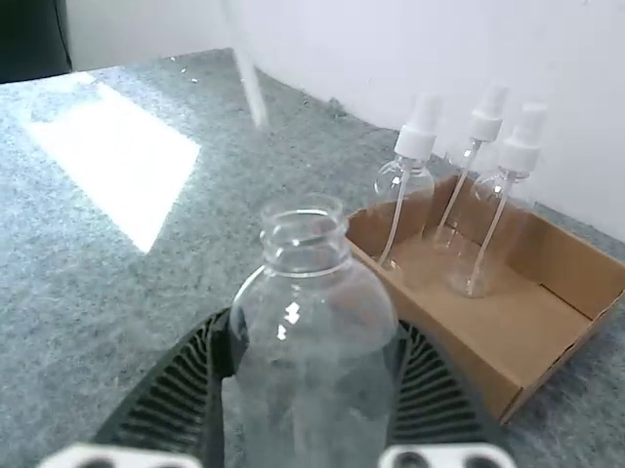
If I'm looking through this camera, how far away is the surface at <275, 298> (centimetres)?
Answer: Somewhere near 11.5 cm.
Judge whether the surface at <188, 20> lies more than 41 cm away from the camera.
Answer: Yep
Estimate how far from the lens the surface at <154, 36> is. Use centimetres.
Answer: Around 90.1 cm.
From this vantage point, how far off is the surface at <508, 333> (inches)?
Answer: Depth: 13.1 in.
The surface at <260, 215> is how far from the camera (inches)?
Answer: The depth is 16.4 in.
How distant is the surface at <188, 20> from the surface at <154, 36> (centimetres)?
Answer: Around 14.0 cm.
